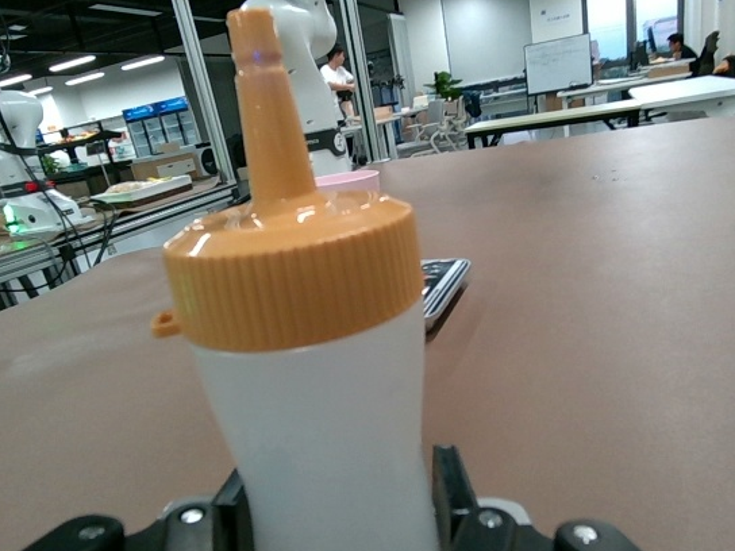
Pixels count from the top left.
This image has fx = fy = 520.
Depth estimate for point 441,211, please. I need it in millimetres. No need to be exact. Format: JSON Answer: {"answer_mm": 827}
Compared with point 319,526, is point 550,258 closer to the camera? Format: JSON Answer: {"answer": false}
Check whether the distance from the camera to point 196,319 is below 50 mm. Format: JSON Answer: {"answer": false}
